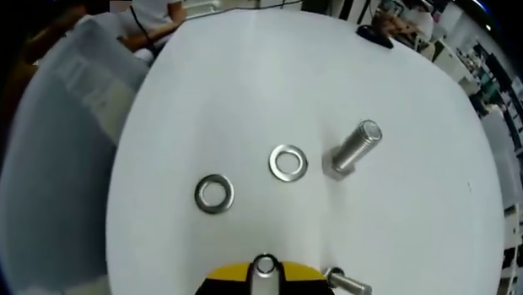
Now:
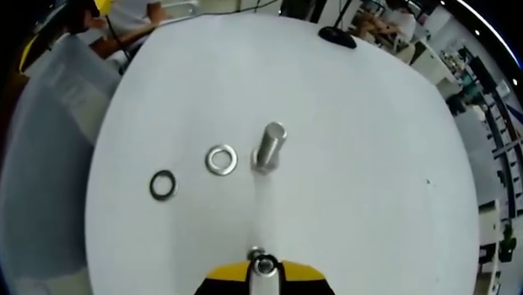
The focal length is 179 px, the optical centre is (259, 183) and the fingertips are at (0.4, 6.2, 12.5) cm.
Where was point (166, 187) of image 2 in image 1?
[218, 195]
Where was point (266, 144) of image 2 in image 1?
[354, 143]
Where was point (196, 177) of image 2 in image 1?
[256, 184]
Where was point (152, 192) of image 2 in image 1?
[197, 200]
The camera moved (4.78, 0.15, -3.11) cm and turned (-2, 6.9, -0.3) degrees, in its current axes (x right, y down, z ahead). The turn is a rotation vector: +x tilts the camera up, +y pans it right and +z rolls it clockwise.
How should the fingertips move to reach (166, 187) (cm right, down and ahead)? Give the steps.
Same point in image 1: (218, 195)
Lens distortion: too large to triangulate
Depth ≈ 17.9 cm
Right of the camera ≈ -10.3 cm
Down from the camera ≈ 0.4 cm
From the fingertips = (right, down, depth) − fingertips = (-10.3, 0.4, 17.9) − (0.4, 6.2, 12.5) = (-10.7, -5.8, 5.4) cm
Between the fingers? no
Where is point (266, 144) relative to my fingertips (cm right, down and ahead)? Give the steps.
Same point in image 1: (354, 143)
Lens distortion: too large to triangulate
Depth ≈ 15.1 cm
Right of the camera = (x − centre x) × depth / focal length = (266 − 259) × 15.1 / 179 = 0.6 cm
Down from the camera = (y − centre y) × depth / focal length = (144 − 183) × 15.1 / 179 = -3.3 cm
From the fingertips = (right, down, depth) − fingertips = (0.6, -3.3, 15.1) − (0.4, 6.2, 12.5) = (0.2, -9.5, 2.6) cm
Between the fingers? no
